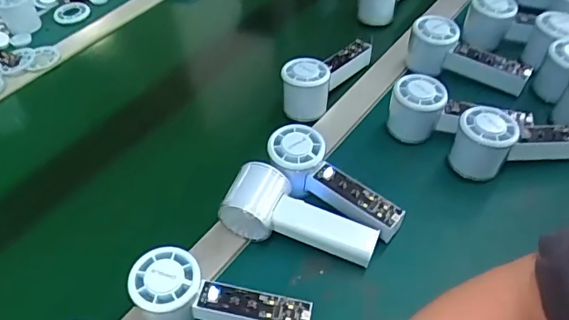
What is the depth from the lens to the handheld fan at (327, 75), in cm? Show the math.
Edges: (282, 89), (369, 61)
Real span across the view ≈ 11.7 cm
Span in the image = sqrt((369 - 282)^2 + (89 - 61)^2) = 91 px
Focal length ≈ 490 px
Depth = focal length * real span / span in the image = 490 * 11.7 / 91 = 63.0 cm
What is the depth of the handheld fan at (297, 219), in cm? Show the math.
Edges: (229, 188), (371, 258)
Real span across the view ≈ 15.4 cm
Span in the image = sqrt((371 - 229)^2 + (258 - 188)^2) = 158 px
Depth = focal length * real span / span in the image = 490 * 15.4 / 158 = 47.8 cm
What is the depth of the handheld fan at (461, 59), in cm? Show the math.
Edges: (408, 40), (532, 70)
Real span across the view ≈ 16.3 cm
Span in the image = sqrt((532 - 408)^2 + (70 - 40)^2) = 128 px
Depth = focal length * real span / span in the image = 490 * 16.3 / 128 = 62.4 cm
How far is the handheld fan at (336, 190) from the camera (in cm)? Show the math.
Edges: (271, 134), (389, 242)
Real span across the view ≈ 16.2 cm
Span in the image = sqrt((389 - 271)^2 + (242 - 134)^2) = 160 px
Depth = focal length * real span / span in the image = 490 * 16.2 / 160 = 49.6 cm
